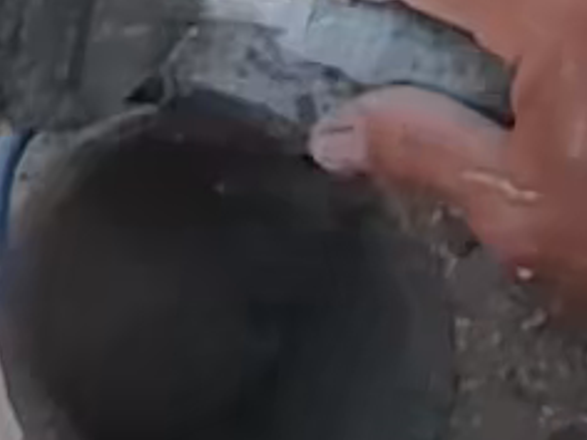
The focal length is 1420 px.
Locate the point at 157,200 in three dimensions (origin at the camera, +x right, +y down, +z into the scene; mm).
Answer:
(-85, -13, 887)

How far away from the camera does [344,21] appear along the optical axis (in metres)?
0.388

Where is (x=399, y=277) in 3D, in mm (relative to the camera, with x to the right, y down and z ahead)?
(66, 36, 893)

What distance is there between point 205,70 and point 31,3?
0.404 metres

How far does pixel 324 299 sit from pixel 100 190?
0.161m

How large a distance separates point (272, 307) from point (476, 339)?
2.256 feet

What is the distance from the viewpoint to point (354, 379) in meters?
0.922

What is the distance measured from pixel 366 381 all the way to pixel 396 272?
0.259ft

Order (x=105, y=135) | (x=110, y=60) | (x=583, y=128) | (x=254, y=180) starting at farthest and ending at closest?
(x=254, y=180), (x=105, y=135), (x=110, y=60), (x=583, y=128)

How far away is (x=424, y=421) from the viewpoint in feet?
2.829

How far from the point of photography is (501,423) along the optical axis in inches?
62.09

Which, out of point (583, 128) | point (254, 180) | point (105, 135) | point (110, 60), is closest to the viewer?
point (583, 128)

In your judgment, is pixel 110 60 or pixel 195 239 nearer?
pixel 110 60

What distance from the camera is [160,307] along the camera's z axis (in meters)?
0.908

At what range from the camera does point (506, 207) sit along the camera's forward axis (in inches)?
14.47

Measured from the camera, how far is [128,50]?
0.408 m

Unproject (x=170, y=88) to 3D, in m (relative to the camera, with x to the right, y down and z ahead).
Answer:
(-0.069, -0.074, 0.788)

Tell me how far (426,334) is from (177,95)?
0.733 ft

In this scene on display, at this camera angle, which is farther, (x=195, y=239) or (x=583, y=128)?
(x=195, y=239)

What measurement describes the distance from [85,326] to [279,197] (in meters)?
0.148

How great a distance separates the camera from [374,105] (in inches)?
15.69

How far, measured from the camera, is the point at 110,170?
875mm

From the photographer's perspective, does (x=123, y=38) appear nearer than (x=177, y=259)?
Yes
